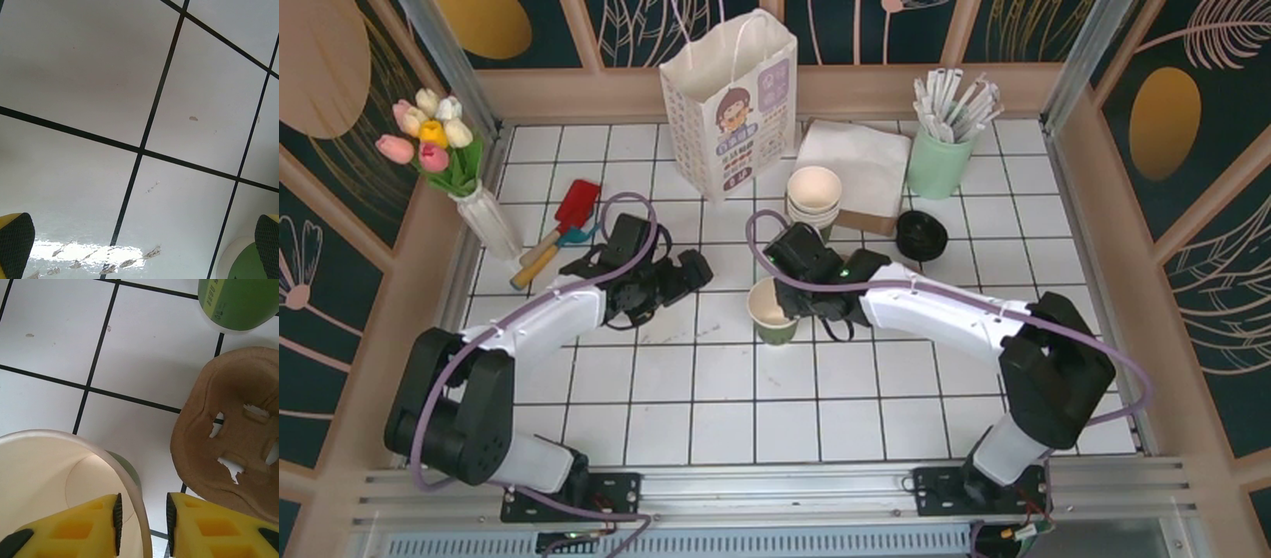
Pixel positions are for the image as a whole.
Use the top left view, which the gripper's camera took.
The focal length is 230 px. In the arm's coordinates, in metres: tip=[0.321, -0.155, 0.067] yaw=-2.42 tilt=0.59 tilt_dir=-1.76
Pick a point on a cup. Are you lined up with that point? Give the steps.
Cup: at (244, 264)
Where the gripper would land: (100, 185)
Offset right in the image: about 0.115 m
Offset up in the image: about -0.078 m
Image right, in the arm's axes = (cos(yaw), sin(yaw)) = (cos(-2.42), sin(-2.42)) = (-0.751, -0.661)
Image up, in the arm's axes = (-sin(yaw), cos(yaw)) = (0.661, -0.751)
Move = offset right * image right + offset up * image up = 0.115 * (-0.751, -0.661) + (-0.078) * (0.661, -0.751) = (-0.138, -0.017) m
Target = tip + move = (0.321, -0.155) + (-0.138, -0.017) = (0.183, -0.172) m
Length of the move = sqrt((-0.138)^2 + (-0.017)^2) = 0.139 m
Lined up (within 0.02 m)? 0.139 >= 0.02, so no
